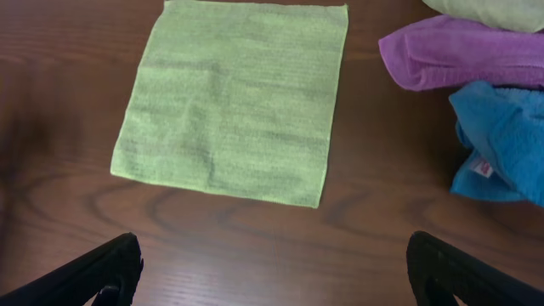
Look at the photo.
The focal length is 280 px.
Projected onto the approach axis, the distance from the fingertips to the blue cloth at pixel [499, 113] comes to 19 centimetres.
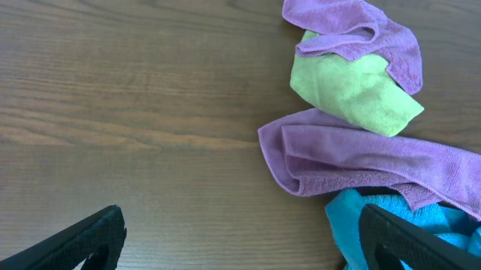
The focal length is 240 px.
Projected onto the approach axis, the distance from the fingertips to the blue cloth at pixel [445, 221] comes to 15 centimetres.
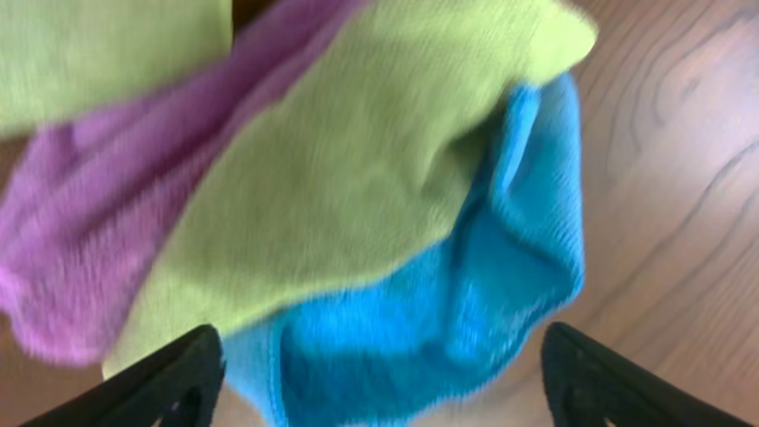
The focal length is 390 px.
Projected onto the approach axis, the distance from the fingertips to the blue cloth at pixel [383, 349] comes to 5 centimetres.
